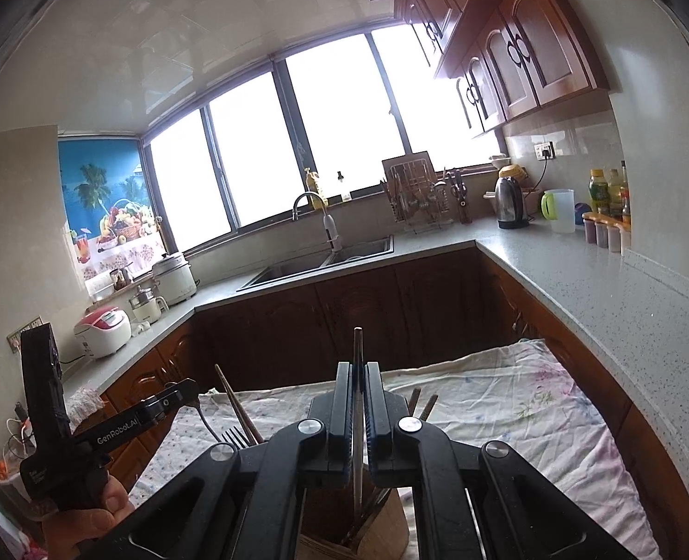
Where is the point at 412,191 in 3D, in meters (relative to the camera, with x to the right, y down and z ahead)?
(0.346, -0.462, 1.403)

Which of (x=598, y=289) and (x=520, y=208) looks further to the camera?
(x=520, y=208)

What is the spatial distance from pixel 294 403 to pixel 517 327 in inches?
25.45

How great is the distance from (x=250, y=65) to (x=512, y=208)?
194.9cm

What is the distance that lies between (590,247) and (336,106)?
1.68 meters

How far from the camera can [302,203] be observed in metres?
1.76

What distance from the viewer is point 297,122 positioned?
67.56 inches

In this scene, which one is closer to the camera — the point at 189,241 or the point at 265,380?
the point at 265,380

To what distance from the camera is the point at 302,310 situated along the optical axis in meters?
1.29

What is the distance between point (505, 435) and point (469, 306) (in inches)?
36.08

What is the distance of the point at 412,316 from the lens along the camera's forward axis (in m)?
1.22

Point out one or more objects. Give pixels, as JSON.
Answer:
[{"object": "fork", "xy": [235, 437]}, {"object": "thin metal stick", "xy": [358, 347]}]

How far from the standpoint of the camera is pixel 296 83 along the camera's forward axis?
1.64 m

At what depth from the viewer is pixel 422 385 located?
0.45 m

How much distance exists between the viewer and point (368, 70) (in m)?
1.54

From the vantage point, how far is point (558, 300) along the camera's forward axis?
46.1 centimetres

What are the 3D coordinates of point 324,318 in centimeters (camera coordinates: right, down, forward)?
(-9.1, 17.5, 129.0)

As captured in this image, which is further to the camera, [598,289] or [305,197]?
[305,197]
